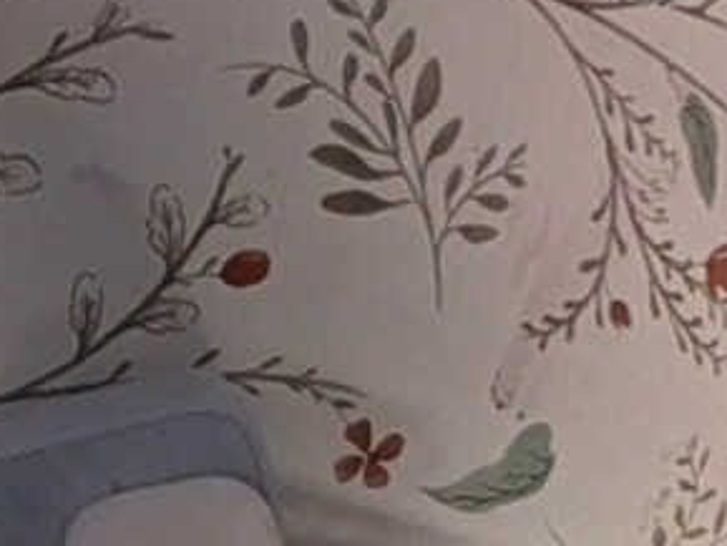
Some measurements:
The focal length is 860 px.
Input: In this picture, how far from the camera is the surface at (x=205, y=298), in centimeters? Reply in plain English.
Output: Seen from the camera, the surface at (x=205, y=298) lies at a depth of 13.1 centimeters.
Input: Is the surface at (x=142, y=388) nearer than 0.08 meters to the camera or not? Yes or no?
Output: No
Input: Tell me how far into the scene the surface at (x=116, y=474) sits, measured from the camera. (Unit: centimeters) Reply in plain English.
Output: In this image, the depth of the surface at (x=116, y=474) is roughly 10.5 centimeters.
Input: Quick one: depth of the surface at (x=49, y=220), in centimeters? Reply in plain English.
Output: The surface at (x=49, y=220) lies at roughly 12.1 centimeters from the camera.
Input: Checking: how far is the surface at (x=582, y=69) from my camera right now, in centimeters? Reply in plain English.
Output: Looking through the camera, the surface at (x=582, y=69) is about 15.6 centimeters away.
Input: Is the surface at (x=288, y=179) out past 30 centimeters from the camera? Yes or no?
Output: No
